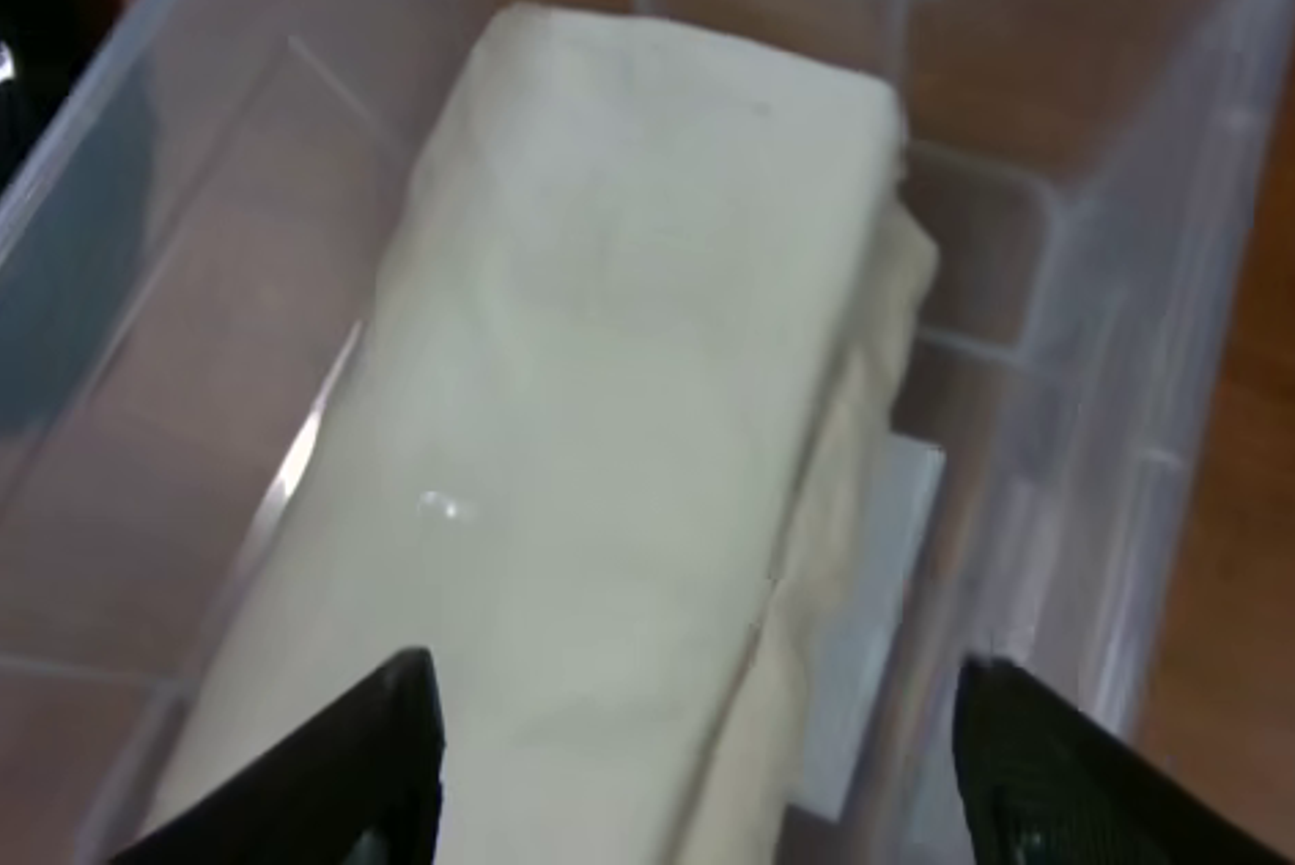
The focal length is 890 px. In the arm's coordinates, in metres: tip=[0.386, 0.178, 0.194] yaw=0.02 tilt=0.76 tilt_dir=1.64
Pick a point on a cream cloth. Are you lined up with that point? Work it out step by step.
Cream cloth: pixel (593, 429)
Where the gripper would land if it went straight down: (749, 684)
Gap right in the picture ≈ -0.044 m
Gap up in the picture ≈ 0.069 m
Picture right, in the arm's axes = (cos(yaw), sin(yaw)) = (cos(0.02), sin(0.02)) = (1.000, 0.020)
Picture up, in the arm's axes = (-sin(yaw), cos(yaw)) = (-0.020, 1.000)
Move = gap right * picture right + gap up * picture up = -0.044 * (1.000, 0.020) + 0.069 * (-0.020, 1.000) = (-0.045, 0.068) m
Goal = tip + move = (0.386, 0.178) + (-0.045, 0.068) = (0.341, 0.246) m
Distance to move = sqrt((-0.045)^2 + 0.068^2) = 0.082 m
Lined up (within 0.02 m)? 0.082 >= 0.02, so no
